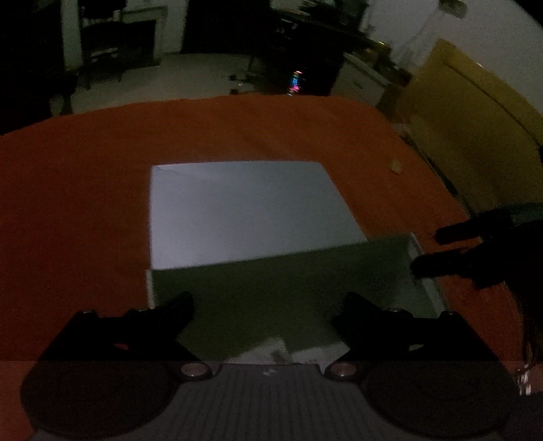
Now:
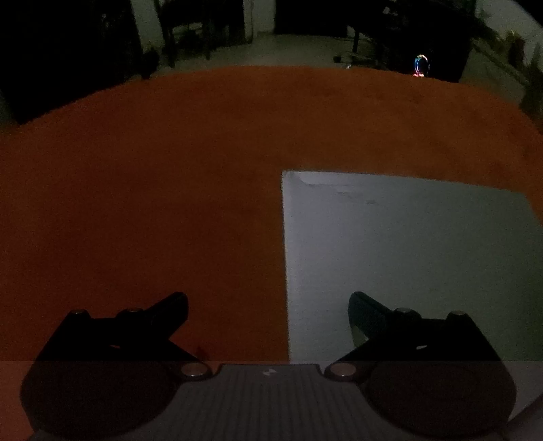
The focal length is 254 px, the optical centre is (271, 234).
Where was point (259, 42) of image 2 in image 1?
[165, 63]
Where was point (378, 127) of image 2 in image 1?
[217, 138]
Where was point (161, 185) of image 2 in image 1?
[90, 181]
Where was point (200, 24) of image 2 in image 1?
[116, 49]
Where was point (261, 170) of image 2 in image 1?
[142, 169]
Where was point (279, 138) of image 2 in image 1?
[154, 151]
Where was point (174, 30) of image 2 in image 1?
[92, 53]
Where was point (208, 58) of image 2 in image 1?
[119, 80]
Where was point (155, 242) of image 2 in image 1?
[88, 208]
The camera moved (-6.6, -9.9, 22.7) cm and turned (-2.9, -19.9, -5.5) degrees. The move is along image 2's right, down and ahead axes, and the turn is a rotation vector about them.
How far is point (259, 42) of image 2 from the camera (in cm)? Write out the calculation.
Same point in image 1: (165, 63)
Lens distortion: too large to triangulate
Depth: about 187.6 cm
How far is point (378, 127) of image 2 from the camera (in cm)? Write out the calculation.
Same point in image 1: (217, 138)
Lens distortion: too large to triangulate
Depth: about 32.7 cm
